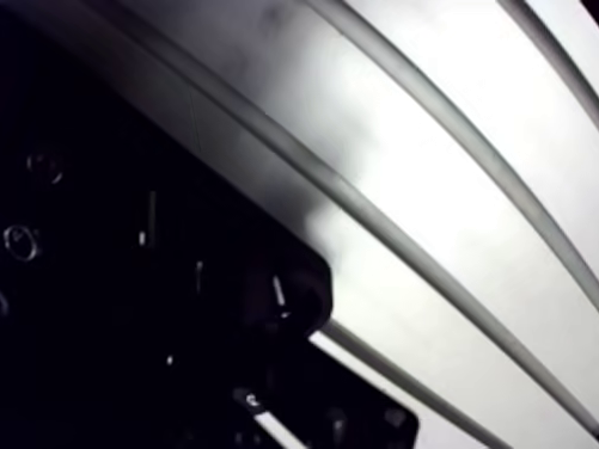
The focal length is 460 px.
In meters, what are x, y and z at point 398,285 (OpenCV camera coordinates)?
(0.042, 0.026, 0.191)

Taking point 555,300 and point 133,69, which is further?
point 555,300

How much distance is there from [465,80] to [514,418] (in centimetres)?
18.9

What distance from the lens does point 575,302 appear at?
0.193 meters

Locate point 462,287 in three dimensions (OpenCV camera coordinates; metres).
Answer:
(0.073, 0.028, 0.196)

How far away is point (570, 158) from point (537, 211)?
0.028 metres

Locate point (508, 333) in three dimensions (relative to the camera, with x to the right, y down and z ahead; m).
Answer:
(0.104, 0.053, 0.206)

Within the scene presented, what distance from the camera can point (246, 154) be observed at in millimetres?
171

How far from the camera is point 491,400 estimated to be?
219mm

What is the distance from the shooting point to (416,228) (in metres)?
0.180

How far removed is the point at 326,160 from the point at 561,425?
220 millimetres

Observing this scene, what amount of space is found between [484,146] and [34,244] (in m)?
0.192

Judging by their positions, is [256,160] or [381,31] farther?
[256,160]

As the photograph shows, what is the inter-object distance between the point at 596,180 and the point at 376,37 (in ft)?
0.366

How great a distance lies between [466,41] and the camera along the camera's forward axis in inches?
5.87

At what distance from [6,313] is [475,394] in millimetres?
250

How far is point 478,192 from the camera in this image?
0.567 feet

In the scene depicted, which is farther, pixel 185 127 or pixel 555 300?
pixel 555 300

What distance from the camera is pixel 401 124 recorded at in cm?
16.3

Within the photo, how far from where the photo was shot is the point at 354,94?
16.0 centimetres

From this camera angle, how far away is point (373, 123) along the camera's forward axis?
16.4cm
